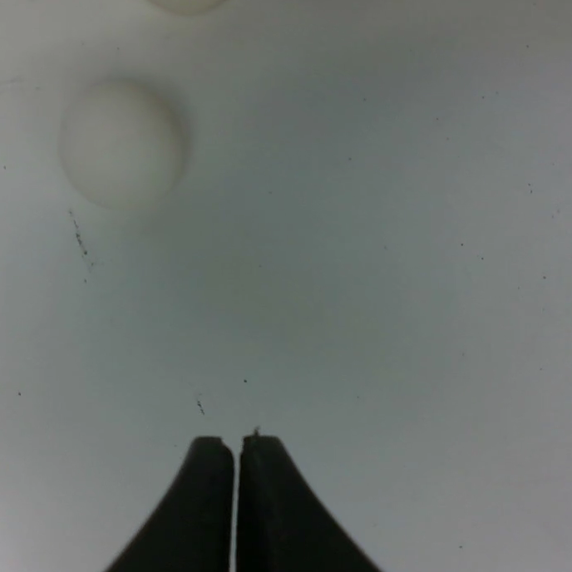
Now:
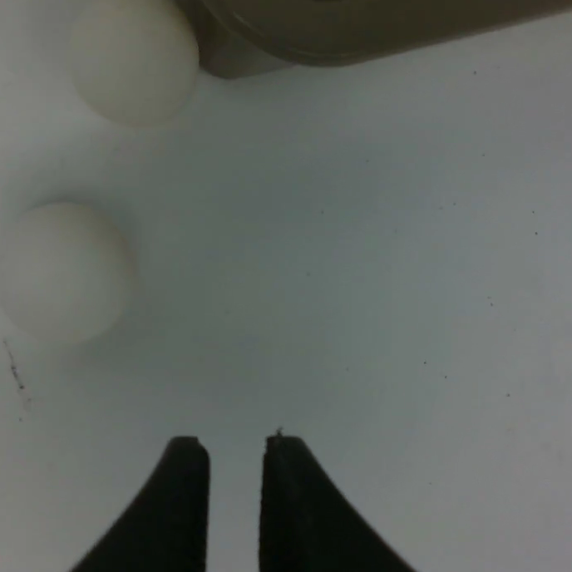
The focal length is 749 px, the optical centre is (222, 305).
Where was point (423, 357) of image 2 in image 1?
[462, 237]
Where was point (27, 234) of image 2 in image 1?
[88, 113]
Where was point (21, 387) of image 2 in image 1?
[84, 252]
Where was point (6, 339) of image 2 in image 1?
[71, 209]
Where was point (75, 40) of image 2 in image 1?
out of view
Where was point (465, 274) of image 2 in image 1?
[507, 158]
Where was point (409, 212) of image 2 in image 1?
[453, 97]
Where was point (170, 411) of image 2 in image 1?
[219, 278]
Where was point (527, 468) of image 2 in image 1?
[562, 344]
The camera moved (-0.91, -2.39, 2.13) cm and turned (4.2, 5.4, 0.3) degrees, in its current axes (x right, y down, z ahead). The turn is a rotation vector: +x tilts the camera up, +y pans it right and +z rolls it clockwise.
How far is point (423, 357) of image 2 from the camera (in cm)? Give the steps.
Match in image 1: (462, 237)
Lens distortion: small
Without the rotation = (462, 237) rotated by (-4.2, -5.4, -0.3) degrees = (385, 292)
Parallax in y = 292 - 357 = -65 px
Pixels from centre = 292 - 305 = -13 px
Depth = (focal length * move down - pixels from centre * move ahead) / parallax = (749 * (-2.39) - (-13) * 2.13) / (-65) = (-1790.11 - (-27.69)) / (-65) = -1762.42 / (-65) = 27.1 cm
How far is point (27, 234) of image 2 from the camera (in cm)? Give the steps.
Match in image 1: (88, 113)
Lens distortion: small
Without the rotation = (88, 113) rotated by (-4.2, -5.4, -0.3) degrees = (16, 168)
Parallax in y = 168 - 234 = -66 px
Pixels from centre = 168 - 305 = -137 px
Depth = (focal length * move down - pixels from centre * move ahead) / parallax = (749 * (-2.39) - (-137) * 2.13) / (-66) = (-1790.11 - (-291.81)) / (-66) = -1498.3 / (-66) = 22.7 cm
